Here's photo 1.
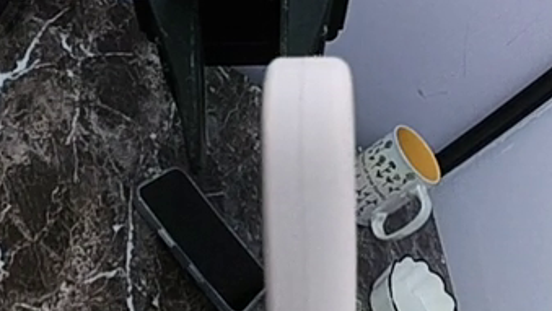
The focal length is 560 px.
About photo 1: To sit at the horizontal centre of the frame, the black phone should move right.
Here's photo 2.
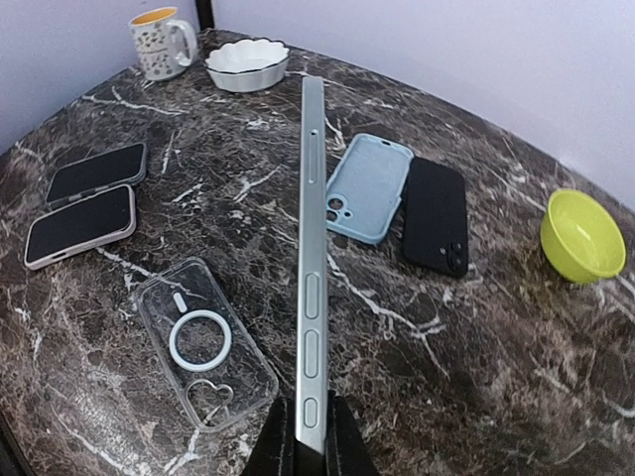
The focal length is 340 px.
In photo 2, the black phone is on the right.
